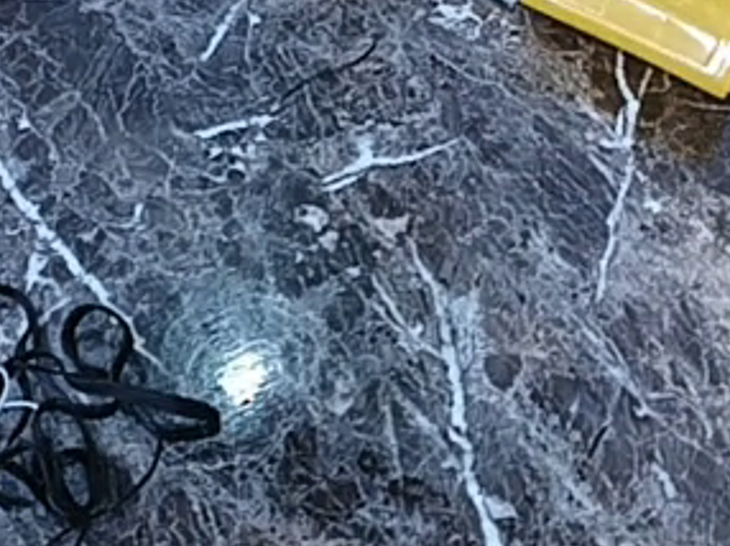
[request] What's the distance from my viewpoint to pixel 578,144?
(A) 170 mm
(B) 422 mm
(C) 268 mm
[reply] (B)
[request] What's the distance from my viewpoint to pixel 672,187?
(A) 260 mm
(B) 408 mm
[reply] (B)
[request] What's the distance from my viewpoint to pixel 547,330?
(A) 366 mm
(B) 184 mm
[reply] (A)
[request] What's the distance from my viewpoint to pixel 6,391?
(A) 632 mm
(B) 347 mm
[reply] (B)
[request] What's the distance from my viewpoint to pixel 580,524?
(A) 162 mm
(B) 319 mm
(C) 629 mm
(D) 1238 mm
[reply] (B)
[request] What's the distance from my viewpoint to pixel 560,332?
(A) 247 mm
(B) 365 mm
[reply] (B)
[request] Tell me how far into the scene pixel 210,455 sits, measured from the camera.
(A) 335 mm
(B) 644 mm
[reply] (A)
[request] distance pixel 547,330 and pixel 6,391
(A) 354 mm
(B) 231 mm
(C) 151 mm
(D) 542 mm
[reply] (B)
